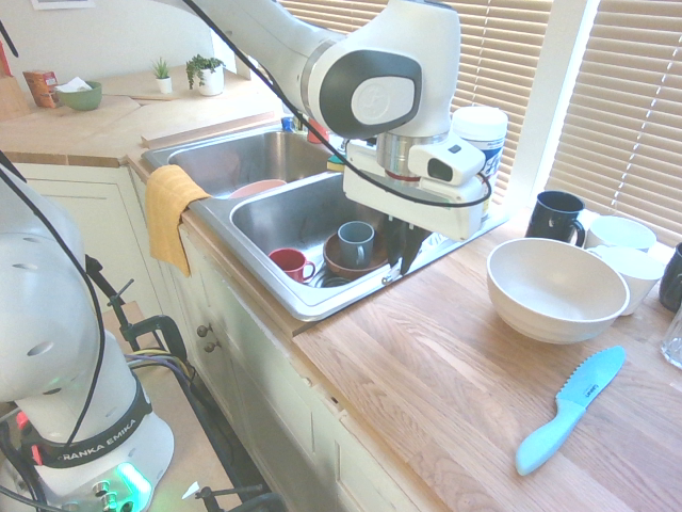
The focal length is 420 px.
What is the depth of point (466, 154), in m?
0.471
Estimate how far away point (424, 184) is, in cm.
48.9
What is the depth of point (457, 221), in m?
0.494
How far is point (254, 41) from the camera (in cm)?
44.0
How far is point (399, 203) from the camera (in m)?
0.541
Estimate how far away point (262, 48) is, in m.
0.450
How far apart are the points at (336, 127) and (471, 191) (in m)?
0.169
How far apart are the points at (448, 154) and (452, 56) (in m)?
0.098
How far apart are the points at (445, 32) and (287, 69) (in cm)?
16.6
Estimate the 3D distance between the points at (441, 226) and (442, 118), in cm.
12.6
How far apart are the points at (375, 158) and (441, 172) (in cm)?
10.5
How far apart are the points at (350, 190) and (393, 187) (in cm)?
7.5
